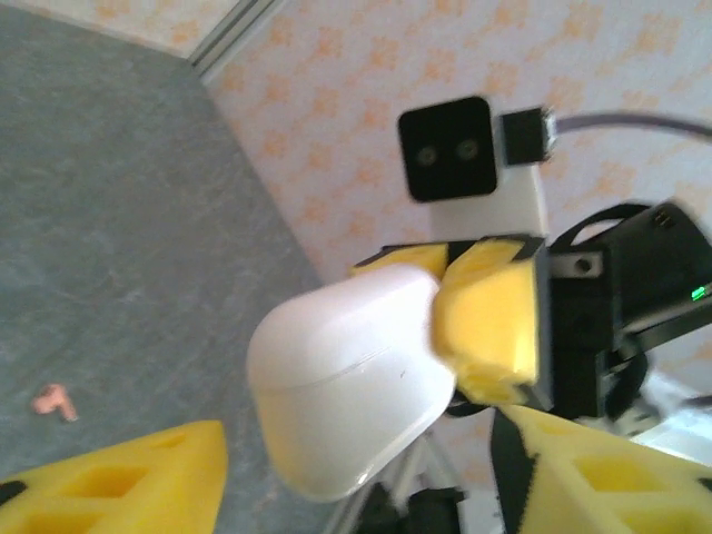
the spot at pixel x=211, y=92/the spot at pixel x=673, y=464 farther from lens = spot at pixel x=211, y=92
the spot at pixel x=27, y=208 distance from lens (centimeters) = 40
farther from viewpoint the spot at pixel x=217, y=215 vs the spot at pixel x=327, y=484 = spot at pixel x=217, y=215
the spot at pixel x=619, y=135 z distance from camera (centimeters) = 60
